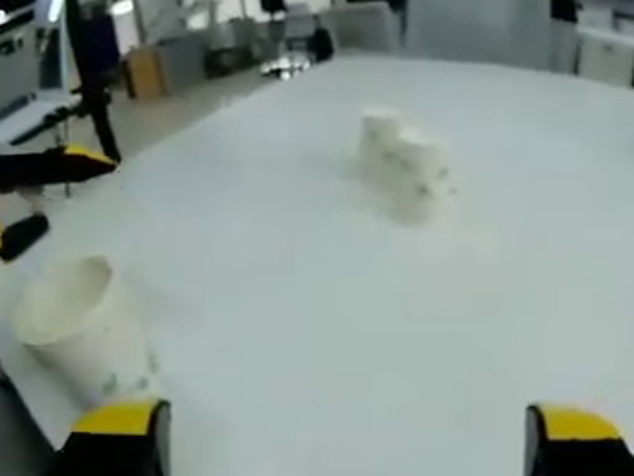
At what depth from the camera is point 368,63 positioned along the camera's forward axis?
107.8 cm

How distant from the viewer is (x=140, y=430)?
8.2 cm

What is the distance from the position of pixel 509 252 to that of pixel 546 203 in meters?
0.11

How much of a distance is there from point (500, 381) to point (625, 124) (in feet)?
2.10

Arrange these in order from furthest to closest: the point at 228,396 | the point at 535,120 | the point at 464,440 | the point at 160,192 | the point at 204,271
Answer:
1. the point at 535,120
2. the point at 160,192
3. the point at 204,271
4. the point at 228,396
5. the point at 464,440

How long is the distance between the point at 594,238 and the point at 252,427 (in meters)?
0.34

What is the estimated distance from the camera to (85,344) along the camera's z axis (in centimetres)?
16.6

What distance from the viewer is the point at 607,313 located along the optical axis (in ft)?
0.77

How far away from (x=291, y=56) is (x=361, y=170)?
4.77 meters

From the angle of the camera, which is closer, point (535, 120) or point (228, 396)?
point (228, 396)

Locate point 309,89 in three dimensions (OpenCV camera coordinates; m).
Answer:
(-0.020, -0.352, 0.880)

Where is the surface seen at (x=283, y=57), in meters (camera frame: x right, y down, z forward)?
(-0.456, -2.346, 4.717)

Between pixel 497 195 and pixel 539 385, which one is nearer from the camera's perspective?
pixel 539 385

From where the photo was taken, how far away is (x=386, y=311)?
28.2 centimetres

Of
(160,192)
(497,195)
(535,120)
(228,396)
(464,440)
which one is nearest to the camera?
(464,440)

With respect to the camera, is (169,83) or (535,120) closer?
(535,120)

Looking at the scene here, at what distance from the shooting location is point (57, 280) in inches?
7.99

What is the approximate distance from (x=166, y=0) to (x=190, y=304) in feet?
20.24

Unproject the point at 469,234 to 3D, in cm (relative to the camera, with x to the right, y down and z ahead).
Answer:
(14.1, -0.3, 34.3)

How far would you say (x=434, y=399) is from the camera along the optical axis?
215 mm

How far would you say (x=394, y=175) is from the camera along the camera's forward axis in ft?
1.19

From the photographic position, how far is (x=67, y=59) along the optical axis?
0.49 metres

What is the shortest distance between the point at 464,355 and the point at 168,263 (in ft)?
0.93
